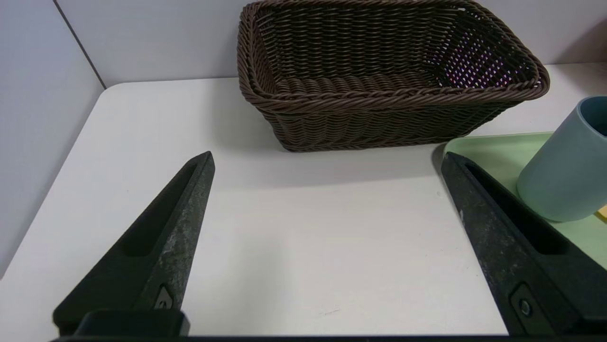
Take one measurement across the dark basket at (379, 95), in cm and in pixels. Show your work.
Real span ~ 28.9 cm
Edge pixels: (238, 76), (548, 76)
Span in pixels = 548 - 238 = 310 px
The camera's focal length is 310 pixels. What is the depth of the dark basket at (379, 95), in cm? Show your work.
Distance from the camera = focal length * real span / span in pixels = 310 * 28.9 / 310 = 28.9 cm
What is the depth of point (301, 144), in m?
0.337
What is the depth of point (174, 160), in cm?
34.5
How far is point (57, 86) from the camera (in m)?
0.346
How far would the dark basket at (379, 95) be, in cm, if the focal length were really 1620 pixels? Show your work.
Distance from the camera = focal length * real span / span in pixels = 1620 * 28.9 / 310 = 151.0 cm
